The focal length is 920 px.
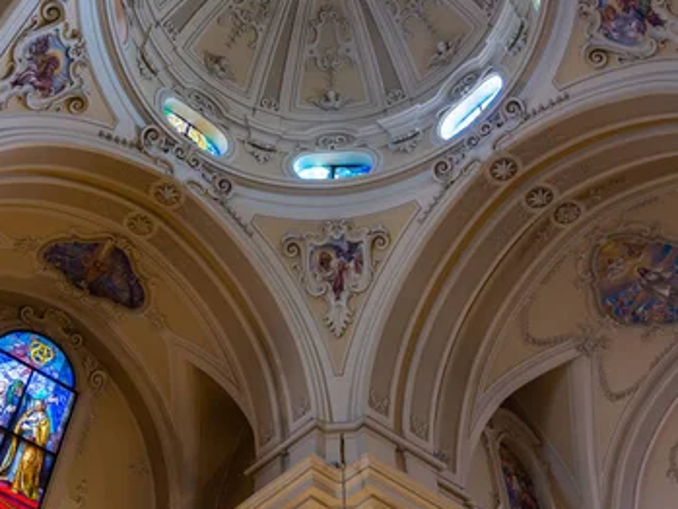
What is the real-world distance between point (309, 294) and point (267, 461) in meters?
2.00

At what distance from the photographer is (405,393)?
33.8 ft

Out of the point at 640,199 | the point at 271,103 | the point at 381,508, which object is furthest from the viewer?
the point at 271,103

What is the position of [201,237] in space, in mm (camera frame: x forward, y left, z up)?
(10759, 1633, 196)

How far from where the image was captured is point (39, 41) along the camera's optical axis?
30.9ft

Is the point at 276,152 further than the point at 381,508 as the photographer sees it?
Yes

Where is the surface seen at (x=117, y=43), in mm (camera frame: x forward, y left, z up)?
(10340, 2554, 2431)

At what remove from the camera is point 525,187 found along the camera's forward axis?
34.9 feet

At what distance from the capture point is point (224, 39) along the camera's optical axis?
13.4 m

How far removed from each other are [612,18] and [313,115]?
4947mm

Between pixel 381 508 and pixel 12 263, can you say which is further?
pixel 12 263

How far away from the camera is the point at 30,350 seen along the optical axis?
11.3 metres

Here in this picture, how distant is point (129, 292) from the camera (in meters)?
11.4

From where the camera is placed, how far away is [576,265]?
11.4m

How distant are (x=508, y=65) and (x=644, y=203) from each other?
2.28m

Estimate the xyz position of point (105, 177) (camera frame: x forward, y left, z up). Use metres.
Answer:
(10.19, 2.64, 0.87)

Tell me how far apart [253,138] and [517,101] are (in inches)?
145

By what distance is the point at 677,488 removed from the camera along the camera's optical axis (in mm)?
13185

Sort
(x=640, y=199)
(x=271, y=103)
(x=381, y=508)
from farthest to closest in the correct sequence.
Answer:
1. (x=271, y=103)
2. (x=640, y=199)
3. (x=381, y=508)

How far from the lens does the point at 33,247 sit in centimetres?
1083

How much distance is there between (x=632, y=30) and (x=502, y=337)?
3.97 metres

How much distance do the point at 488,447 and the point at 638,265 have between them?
2.98 metres
